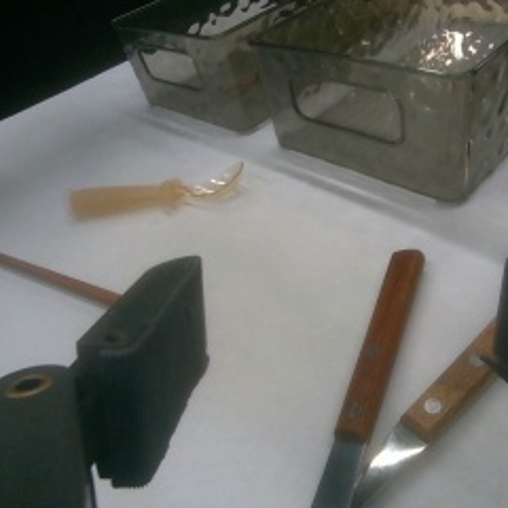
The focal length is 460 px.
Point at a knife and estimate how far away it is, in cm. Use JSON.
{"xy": [363, 398], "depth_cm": 17.2}
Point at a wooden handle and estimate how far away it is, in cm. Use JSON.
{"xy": [447, 396], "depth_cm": 16.6}
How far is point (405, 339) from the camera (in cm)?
20.2
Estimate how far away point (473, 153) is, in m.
0.24
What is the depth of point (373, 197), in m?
0.28
